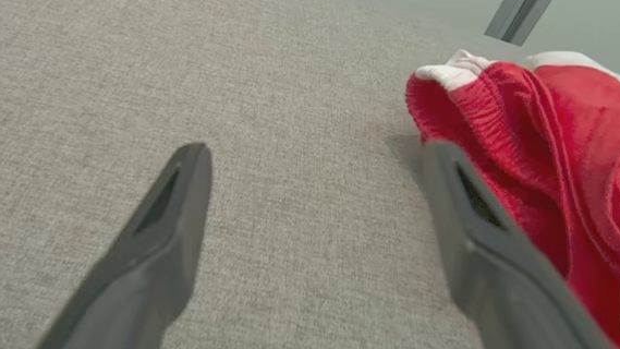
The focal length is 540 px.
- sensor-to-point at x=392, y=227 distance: 22.2 centimeters
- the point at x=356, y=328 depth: 18.8 centimeters
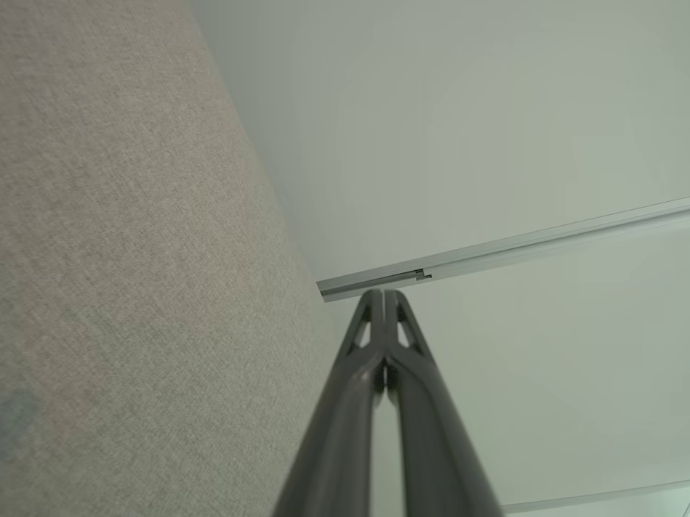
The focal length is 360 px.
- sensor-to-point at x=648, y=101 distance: 40.9 centimeters
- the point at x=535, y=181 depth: 48.9 centimeters
